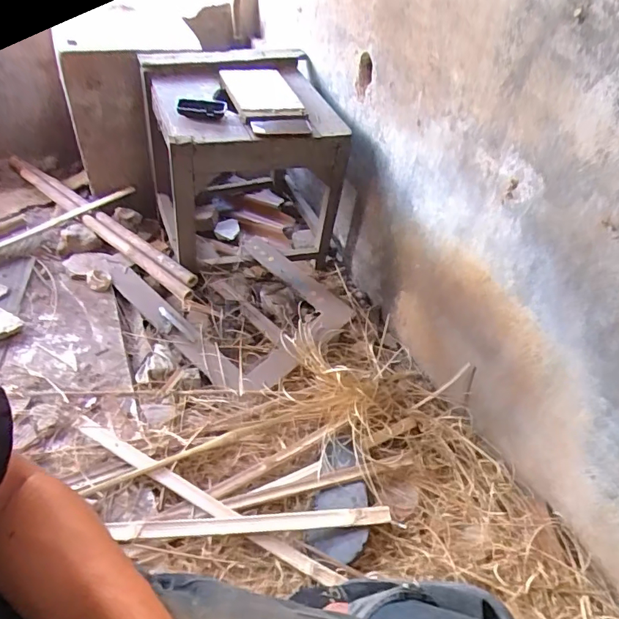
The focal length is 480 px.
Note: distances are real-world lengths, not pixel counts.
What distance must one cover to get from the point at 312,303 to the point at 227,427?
0.41 m

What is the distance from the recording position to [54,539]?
350 millimetres

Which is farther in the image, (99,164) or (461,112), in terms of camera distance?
(99,164)

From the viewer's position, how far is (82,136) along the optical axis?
56.49 inches

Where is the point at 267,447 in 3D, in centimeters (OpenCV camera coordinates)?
(-8.7, 28.6, 98.5)

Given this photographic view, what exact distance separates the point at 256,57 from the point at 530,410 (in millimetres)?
1217

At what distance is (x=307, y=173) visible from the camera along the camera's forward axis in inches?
61.60

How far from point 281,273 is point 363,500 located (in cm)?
64.9

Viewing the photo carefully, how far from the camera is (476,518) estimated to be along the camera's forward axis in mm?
853

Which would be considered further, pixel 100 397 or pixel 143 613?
pixel 100 397

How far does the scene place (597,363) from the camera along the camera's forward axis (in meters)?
0.70

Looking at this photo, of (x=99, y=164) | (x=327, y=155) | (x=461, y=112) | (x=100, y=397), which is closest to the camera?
(x=461, y=112)

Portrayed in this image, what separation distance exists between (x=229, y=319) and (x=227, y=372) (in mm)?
157

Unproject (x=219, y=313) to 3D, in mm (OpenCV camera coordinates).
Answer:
(-227, 10, 1205)

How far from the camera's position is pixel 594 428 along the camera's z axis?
2.423ft

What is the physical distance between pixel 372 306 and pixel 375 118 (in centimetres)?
46.4

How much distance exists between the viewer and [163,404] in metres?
1.01

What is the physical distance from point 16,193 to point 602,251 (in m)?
1.66

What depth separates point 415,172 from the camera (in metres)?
1.02

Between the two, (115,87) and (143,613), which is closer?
(143,613)

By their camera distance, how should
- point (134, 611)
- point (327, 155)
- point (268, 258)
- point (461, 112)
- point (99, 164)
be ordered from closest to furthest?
point (134, 611) < point (461, 112) < point (327, 155) < point (268, 258) < point (99, 164)

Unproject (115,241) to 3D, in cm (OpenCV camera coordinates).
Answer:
(-54.5, -19.0, 133.6)

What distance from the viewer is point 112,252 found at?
1326 mm
